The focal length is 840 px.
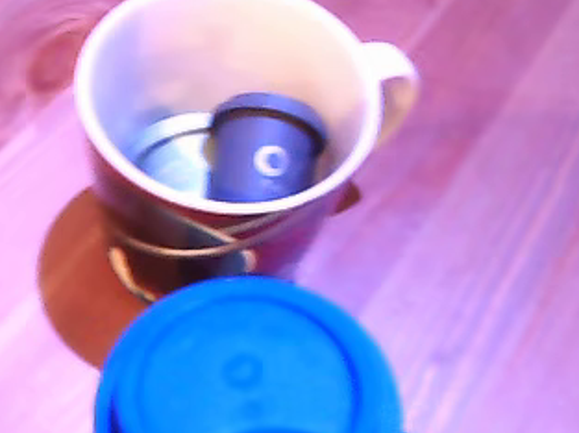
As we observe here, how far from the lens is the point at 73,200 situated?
286 millimetres

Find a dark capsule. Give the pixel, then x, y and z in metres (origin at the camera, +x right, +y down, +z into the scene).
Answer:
(263, 148), at (-0.007, -0.019, 0.242)

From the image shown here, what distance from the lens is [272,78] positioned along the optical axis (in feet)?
0.872

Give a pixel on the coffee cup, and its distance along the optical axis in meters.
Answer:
(230, 124), 0.251 meters

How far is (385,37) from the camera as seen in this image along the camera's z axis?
355mm

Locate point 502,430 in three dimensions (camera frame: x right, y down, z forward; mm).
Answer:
(66, 67, 273)

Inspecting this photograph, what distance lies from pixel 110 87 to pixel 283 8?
0.057 m

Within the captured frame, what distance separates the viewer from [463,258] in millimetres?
304

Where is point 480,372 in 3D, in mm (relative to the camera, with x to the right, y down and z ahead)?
(62, 51, 282)

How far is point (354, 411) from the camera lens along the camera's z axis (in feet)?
0.285

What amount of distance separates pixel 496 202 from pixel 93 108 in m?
0.165

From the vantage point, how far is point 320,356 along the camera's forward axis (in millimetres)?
91

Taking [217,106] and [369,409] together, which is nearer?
[369,409]

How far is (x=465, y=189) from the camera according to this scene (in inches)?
12.63

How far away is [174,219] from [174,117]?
6.8cm

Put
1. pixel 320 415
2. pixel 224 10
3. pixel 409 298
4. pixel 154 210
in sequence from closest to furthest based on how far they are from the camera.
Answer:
pixel 320 415 → pixel 154 210 → pixel 224 10 → pixel 409 298

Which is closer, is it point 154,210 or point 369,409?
point 369,409

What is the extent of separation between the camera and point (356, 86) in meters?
0.241

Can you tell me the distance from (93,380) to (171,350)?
0.175 m
